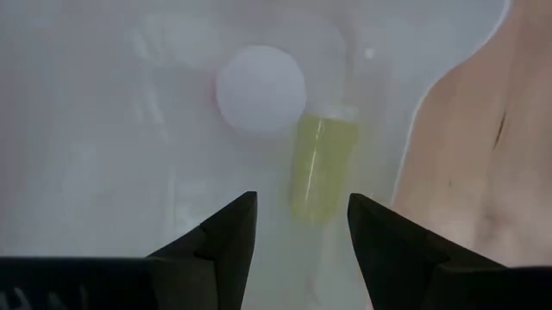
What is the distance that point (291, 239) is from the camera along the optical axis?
17.0 centimetres

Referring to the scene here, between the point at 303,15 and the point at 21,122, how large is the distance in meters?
0.140

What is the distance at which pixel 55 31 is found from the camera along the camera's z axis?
11.7cm

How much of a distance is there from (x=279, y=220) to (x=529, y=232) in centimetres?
21.9

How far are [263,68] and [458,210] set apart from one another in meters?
0.174

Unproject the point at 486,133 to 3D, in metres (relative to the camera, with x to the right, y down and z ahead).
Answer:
(0.145, -0.017, 0.194)

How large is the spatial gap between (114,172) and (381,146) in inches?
5.88

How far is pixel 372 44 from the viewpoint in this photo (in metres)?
0.157

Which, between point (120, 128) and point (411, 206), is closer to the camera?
point (120, 128)

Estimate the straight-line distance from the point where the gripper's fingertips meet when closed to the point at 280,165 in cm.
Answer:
5.1

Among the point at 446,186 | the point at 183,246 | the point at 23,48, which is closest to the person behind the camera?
the point at 183,246

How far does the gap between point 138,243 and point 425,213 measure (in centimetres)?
18.3

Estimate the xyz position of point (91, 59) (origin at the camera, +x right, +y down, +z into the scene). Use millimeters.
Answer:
(-83, -44, 123)

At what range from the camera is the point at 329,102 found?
0.517 feet

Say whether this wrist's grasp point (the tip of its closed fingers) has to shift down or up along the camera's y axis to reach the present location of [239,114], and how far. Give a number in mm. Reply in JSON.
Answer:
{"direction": "up", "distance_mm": 41}

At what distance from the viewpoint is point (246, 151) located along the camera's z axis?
15.1 cm

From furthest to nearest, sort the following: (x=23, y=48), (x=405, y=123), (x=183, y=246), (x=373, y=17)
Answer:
(x=405, y=123)
(x=373, y=17)
(x=23, y=48)
(x=183, y=246)

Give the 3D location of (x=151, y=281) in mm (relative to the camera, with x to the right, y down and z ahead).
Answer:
(-17, 17, 37)

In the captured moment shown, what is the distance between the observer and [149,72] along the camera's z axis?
0.130 metres

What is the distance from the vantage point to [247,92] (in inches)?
5.66

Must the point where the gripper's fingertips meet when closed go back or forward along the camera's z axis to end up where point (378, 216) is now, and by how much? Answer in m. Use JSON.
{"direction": "back", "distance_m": 0.030}

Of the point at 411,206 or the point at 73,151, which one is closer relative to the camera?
the point at 73,151

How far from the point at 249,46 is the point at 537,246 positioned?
288 millimetres

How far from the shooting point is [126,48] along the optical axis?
12.5 cm

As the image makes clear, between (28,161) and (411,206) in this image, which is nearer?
(28,161)

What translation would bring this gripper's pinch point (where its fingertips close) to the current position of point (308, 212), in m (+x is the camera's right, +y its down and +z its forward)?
(0.008, 0.014, 0.060)

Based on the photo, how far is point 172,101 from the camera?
0.135m
